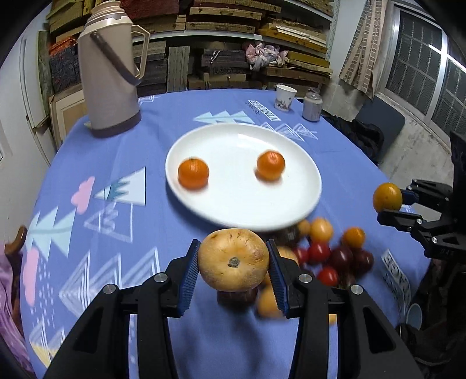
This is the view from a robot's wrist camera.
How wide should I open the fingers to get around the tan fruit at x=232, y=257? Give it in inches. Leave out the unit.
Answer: 1.7
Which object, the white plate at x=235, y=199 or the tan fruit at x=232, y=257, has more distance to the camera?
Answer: white plate
